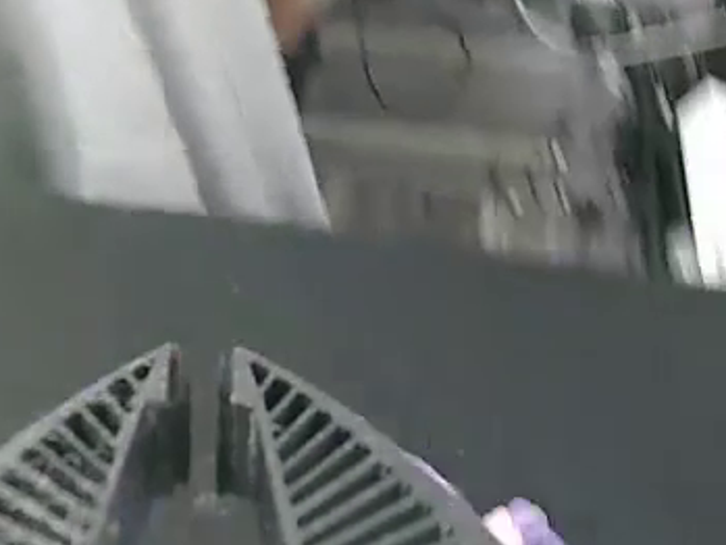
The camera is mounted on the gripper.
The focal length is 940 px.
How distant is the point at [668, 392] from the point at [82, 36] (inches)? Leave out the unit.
14.7
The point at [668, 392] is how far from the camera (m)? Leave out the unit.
0.420
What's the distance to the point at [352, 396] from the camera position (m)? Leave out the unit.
0.412
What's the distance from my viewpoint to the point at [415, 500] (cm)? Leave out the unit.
10.5
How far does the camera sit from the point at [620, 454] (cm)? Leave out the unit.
40.4
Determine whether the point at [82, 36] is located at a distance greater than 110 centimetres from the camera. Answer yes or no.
No.
